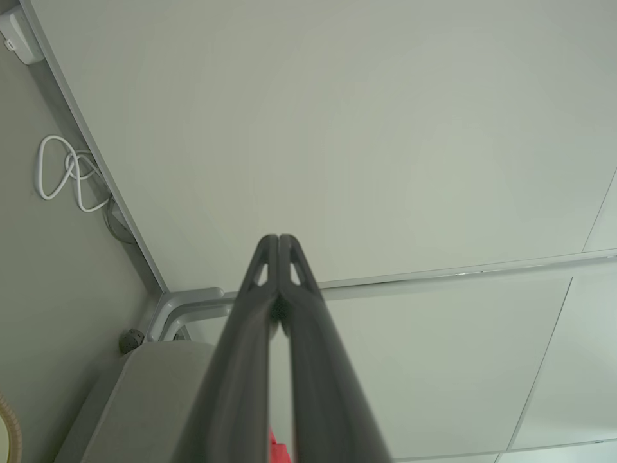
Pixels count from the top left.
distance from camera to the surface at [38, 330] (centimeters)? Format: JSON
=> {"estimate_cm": 54.9}
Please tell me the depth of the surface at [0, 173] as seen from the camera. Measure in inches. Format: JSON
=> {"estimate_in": 19.7}
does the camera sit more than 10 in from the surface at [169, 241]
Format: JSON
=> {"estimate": true}
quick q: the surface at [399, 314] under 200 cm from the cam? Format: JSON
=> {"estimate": true}
